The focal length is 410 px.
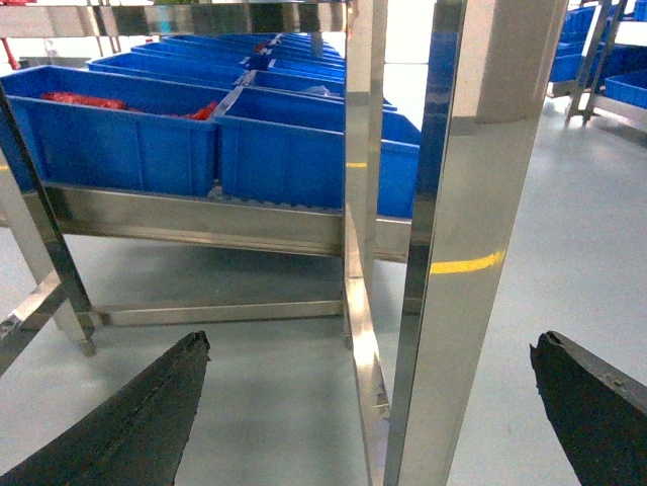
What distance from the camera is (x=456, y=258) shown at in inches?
7.64

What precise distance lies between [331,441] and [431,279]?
612 millimetres

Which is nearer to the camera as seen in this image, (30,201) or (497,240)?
(497,240)

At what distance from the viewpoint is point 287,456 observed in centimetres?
69.5

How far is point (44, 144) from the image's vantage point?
0.80m

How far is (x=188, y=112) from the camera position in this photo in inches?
42.85

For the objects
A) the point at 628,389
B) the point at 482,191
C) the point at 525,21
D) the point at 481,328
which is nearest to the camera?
the point at 628,389

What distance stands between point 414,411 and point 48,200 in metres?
0.78

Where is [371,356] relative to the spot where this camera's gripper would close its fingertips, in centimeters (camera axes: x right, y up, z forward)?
(5.6, -13.8, 52.3)

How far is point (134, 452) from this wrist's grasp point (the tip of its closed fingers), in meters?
0.05

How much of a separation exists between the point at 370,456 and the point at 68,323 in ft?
2.21

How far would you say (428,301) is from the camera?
0.684 feet

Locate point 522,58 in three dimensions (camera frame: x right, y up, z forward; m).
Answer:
(0.075, 0.076, 0.156)

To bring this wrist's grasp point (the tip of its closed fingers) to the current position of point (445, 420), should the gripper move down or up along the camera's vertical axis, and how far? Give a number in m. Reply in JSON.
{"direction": "down", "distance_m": 0.084}

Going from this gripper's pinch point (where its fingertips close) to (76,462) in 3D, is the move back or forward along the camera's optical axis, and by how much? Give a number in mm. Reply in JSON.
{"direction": "back", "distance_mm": 38}

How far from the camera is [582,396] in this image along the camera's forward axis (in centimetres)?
8.1

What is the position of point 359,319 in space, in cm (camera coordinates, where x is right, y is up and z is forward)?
(5.2, -11.5, 69.7)

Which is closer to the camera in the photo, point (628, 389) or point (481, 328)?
point (628, 389)

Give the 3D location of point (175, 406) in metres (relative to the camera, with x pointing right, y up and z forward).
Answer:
(-0.033, -0.033, 0.086)

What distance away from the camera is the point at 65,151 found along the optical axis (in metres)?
0.81

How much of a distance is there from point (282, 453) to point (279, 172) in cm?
54.7

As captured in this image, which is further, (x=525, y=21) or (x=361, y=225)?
(x=361, y=225)

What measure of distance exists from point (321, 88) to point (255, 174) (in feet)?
2.32

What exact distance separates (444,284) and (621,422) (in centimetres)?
13.1

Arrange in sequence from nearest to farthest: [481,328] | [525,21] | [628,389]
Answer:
1. [628,389]
2. [525,21]
3. [481,328]

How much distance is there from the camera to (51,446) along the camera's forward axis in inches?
2.57

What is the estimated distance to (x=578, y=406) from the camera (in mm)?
83
